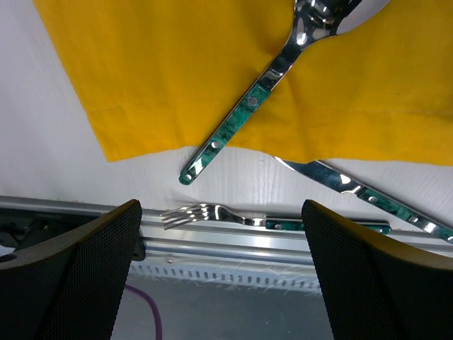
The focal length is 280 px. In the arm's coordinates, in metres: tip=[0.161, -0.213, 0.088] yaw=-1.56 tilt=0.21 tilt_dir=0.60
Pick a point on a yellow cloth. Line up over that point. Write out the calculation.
Yellow cloth: pixel (158, 69)
Going straight down, the gripper lands at: (232, 135)
Error right in the image ~ -0.049 m
Error up in the image ~ 0.046 m
Image right, in the arm's axes = (cos(yaw), sin(yaw)) = (cos(-1.56), sin(-1.56)) = (0.011, -1.000)
Image up, in the arm's axes = (-sin(yaw), cos(yaw)) = (1.000, 0.011)
Move = error right * image right + error up * image up = -0.049 * (0.011, -1.000) + 0.046 * (1.000, 0.011) = (0.045, 0.050) m
Target = tip + move = (0.161, -0.213) + (0.045, 0.050) = (0.206, -0.163) m
Distance to move = sqrt(0.045**2 + 0.050**2) = 0.067 m
Already lined up (within 0.02 m)? 0.067 >= 0.02, so no
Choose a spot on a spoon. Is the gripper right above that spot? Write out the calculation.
Spoon: pixel (320, 19)
Going straight down, the gripper lands at: (232, 135)
Error right in the image ~ 0.045 m
Error up in the image ~ 0.079 m
Image right, in the arm's axes = (cos(yaw), sin(yaw)) = (cos(-1.56), sin(-1.56)) = (0.011, -1.000)
Image up, in the arm's axes = (-sin(yaw), cos(yaw)) = (1.000, 0.011)
Move = error right * image right + error up * image up = 0.045 * (0.011, -1.000) + 0.079 * (1.000, 0.011) = (0.079, -0.044) m
Target = tip + move = (0.161, -0.213) + (0.079, -0.044) = (0.240, -0.257) m
Distance to move = sqrt(0.079**2 + (-0.044)**2) = 0.090 m
Lined up (within 0.02 m)? 0.090 >= 0.02, so no
